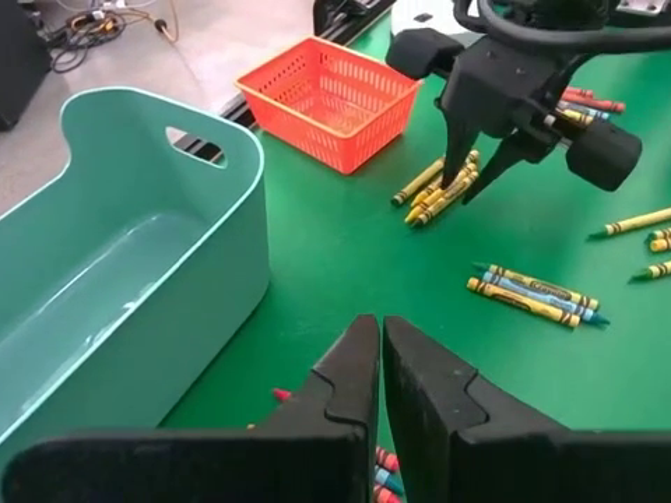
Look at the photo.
**Question:** Would a straight-line move of 28cm from the gripper's fingertips be too short to reach the orange basket @ (x=330, y=99)? Write 1 for yes and 0 for no.
**Answer:** 1

**Question:** Is the teal bin @ (x=60, y=329) more than 16cm distant from the gripper fingertips along a straight line? Write 1 for yes and 0 for no.
**Answer:** 1

**Question:** Which way must the blue crayon @ (x=592, y=316) move to reach the yellow crayon @ (x=477, y=285), left or right?
**Answer:** left

**Question:** Tell me whether the orange basket @ (x=330, y=99) needs to go down or up in the image to reach the yellow crayon @ (x=477, y=285).
**Answer:** down

**Question:** Does moving the orange basket @ (x=330, y=99) to where the blue crayon @ (x=592, y=316) is mean moving it farther from the camera or closer to the camera?
**Answer:** closer

